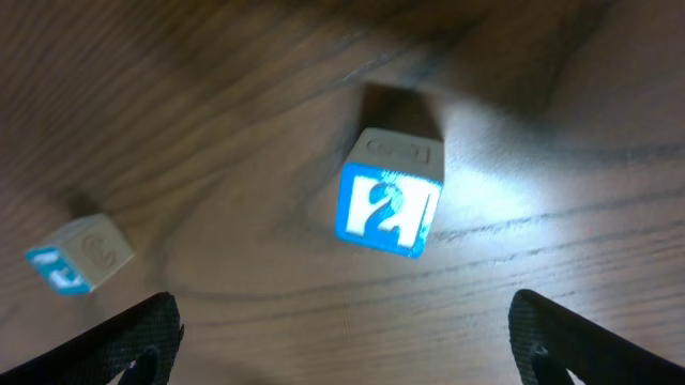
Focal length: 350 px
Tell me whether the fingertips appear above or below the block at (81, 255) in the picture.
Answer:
In the picture, the fingertips are below the block at (81, 255).
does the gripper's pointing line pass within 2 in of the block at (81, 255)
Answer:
nope
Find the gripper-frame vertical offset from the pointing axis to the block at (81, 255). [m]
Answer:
Move the gripper 0.031 m down.
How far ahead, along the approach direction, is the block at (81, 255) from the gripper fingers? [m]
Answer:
0.073 m from the fingertips.
